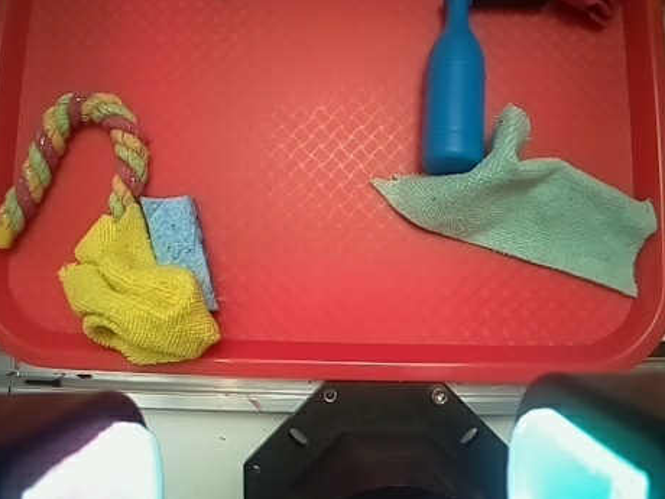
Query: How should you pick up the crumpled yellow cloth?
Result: Pinch a raised fold of the fabric between your fingers and lift it gently.
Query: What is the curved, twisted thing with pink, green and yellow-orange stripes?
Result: It looks like a multicoloured twisted rope bent into a hook shape.
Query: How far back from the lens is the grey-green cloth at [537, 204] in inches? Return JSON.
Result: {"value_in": 10.7}
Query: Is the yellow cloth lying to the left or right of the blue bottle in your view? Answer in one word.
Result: Left
